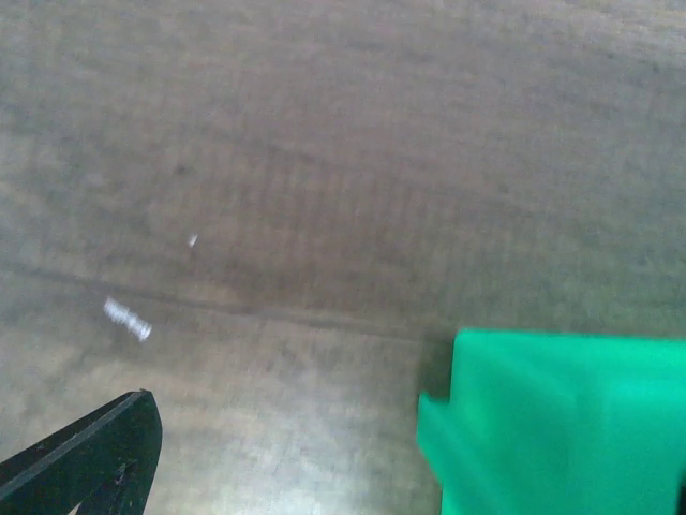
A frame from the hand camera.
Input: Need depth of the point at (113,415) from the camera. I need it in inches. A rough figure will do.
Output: Approximately 3 inches.
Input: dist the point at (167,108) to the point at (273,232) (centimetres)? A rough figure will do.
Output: About 5 centimetres.
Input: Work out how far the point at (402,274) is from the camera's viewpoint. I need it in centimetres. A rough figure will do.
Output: 12 centimetres from the camera.
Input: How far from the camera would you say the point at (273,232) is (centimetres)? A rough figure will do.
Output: Looks like 12 centimetres.
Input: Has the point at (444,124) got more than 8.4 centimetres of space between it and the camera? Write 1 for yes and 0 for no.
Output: 1
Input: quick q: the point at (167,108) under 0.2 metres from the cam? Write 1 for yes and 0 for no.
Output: 1
